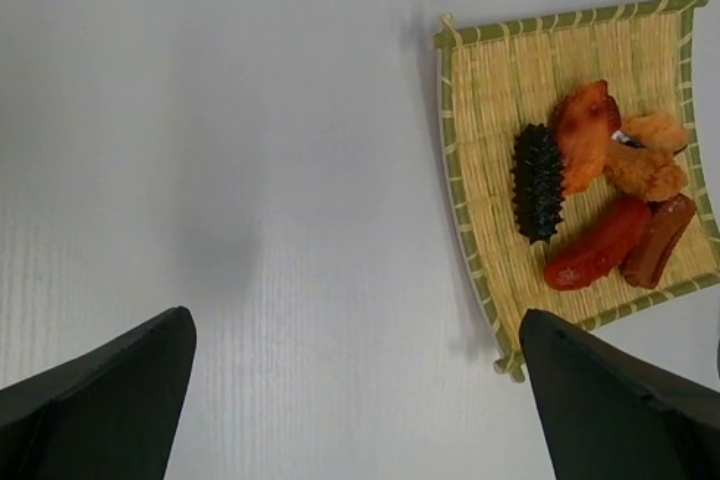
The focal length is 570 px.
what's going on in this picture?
a gripper's two dark fingers are over a pale surface, with a woven tray holding several food-like items, including a spiky black one, off to the right.
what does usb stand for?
universal serial bus
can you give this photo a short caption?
assorted food pieces on a woven tray
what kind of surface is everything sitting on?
a plain pale grey-white surface
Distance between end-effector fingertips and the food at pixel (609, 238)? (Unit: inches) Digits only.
10.8
